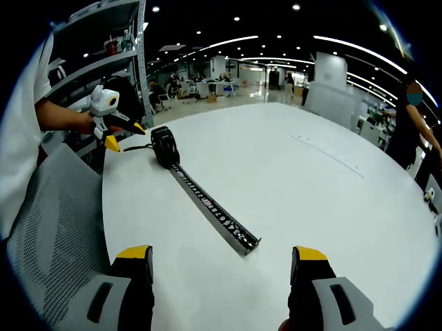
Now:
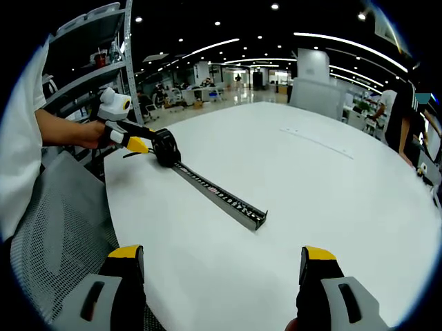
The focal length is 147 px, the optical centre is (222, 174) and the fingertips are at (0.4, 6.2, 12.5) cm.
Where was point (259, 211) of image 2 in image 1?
[252, 236]
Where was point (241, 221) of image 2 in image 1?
[231, 242]
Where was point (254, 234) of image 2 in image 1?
[243, 260]
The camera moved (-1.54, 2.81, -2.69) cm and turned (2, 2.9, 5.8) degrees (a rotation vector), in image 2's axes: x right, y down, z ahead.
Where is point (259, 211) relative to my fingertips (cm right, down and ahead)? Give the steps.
Match in image 1: (252, 236)
Lens distortion: too large to triangulate
Depth by eye: about 20.5 cm
Right of the camera: about 5.4 cm
Down from the camera: about 5.4 cm
Offset = (right, down, depth) - fingertips = (5.4, 5.4, 20.5) - (0.4, 6.2, 12.5) = (5.0, -0.8, 8.0) cm
Between the fingers? no
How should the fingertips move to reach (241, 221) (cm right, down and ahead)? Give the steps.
Match in image 1: (231, 242)
Lens distortion: too large to triangulate
Depth by eye: about 19.8 cm
Right of the camera: about 2.6 cm
Down from the camera: about 6.6 cm
Offset = (right, down, depth) - fingertips = (2.6, 6.6, 19.8) - (0.4, 6.2, 12.5) = (2.2, 0.4, 7.3) cm
Between the fingers? no
